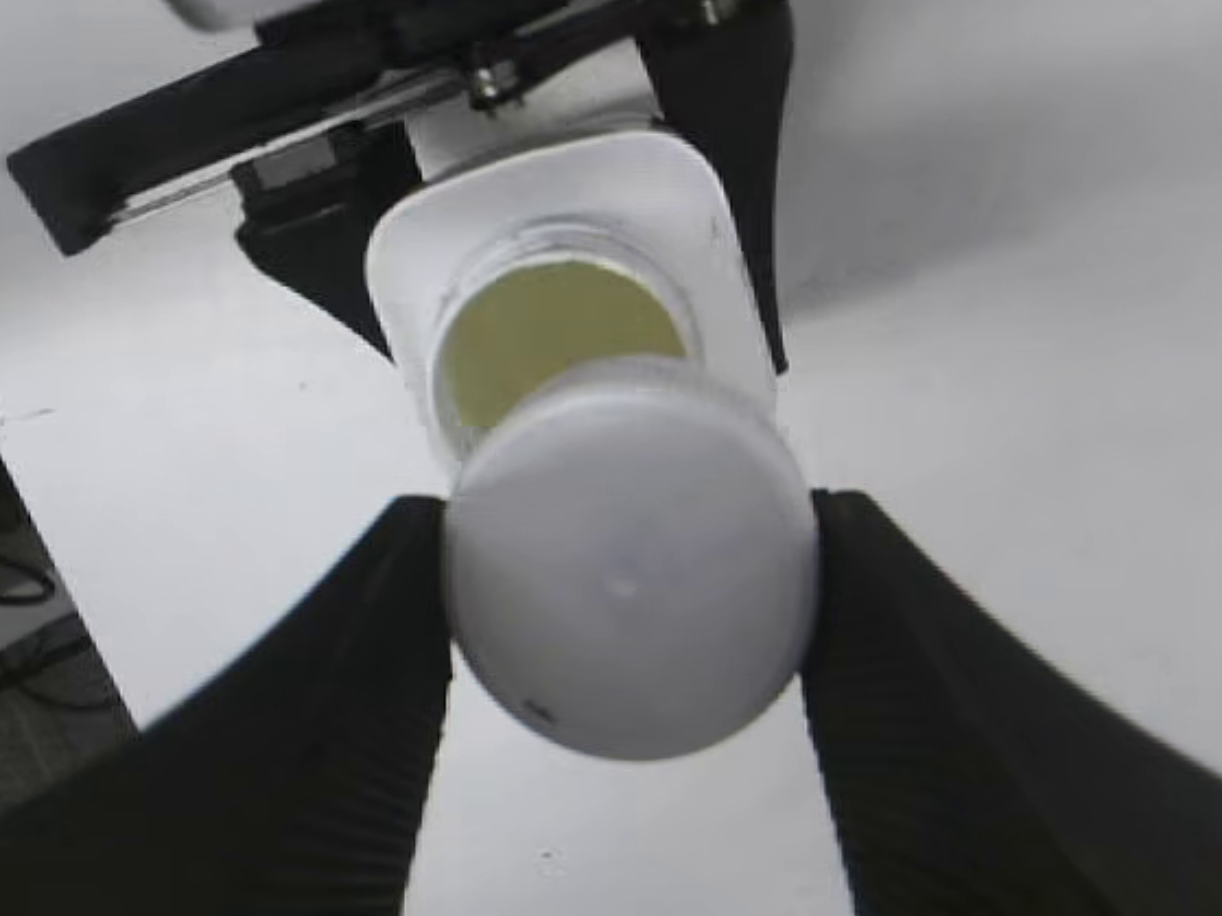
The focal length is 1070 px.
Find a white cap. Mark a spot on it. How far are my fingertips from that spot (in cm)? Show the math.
Where the fingertips would meet: at (630, 576), depth: about 12.1 cm
White cap: at (632, 549), depth: about 10.1 cm
Forward = object depth - fingertip depth = 10.1 - 12.1 = -2.0 cm
Right of the fingertips: about 0.0 cm
Down from the fingertips: about -0.7 cm
Straight-line distance = sqrt(forward^2 + right^2 + down^2) = sqrt((-2.0)^2 + 0.0^2 + (-0.7)^2) = 2.1 cm
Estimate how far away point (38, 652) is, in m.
1.16
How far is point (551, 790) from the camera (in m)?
0.29
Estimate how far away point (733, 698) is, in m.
0.10
